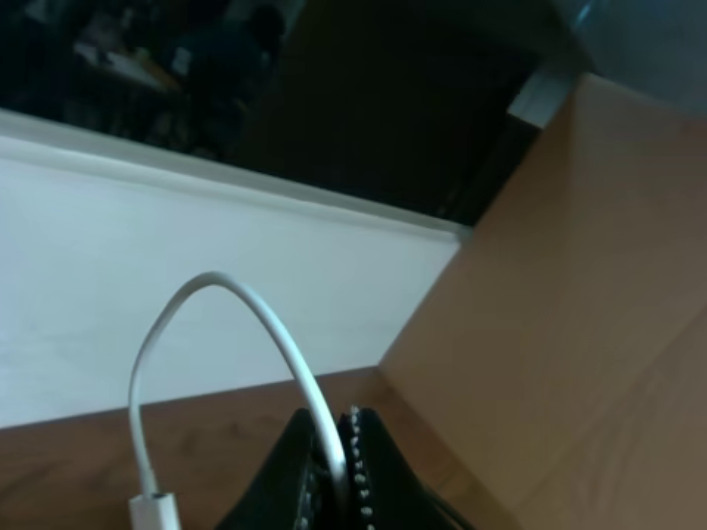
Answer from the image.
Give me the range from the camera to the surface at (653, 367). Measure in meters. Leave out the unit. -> 0.813
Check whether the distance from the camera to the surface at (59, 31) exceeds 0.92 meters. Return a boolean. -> false
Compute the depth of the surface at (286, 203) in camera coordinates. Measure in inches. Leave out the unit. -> 25.4
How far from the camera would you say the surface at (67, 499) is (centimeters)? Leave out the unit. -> 53.2
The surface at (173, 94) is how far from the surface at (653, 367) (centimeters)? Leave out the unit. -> 85.6
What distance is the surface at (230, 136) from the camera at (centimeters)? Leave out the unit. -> 68.5
